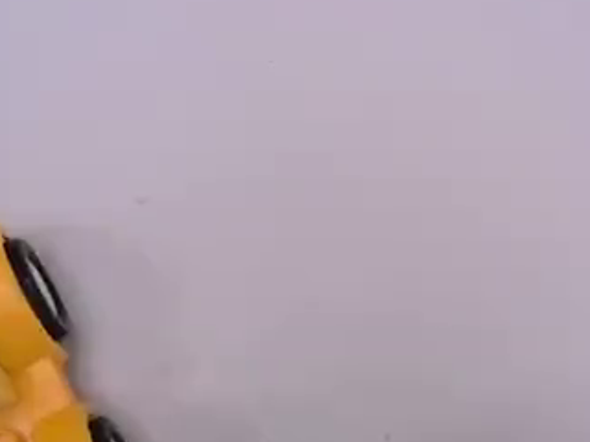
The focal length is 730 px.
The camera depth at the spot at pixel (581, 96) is 8.7 inches.
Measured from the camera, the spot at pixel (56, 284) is 7.5 inches away.
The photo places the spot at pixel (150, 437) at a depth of 7.1 inches.
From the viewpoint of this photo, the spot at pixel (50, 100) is 8.2 inches away.
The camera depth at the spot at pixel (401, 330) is 7.6 inches.
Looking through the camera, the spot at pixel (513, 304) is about 7.8 inches away.
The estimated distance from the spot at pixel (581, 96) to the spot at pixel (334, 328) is 4.2 inches.
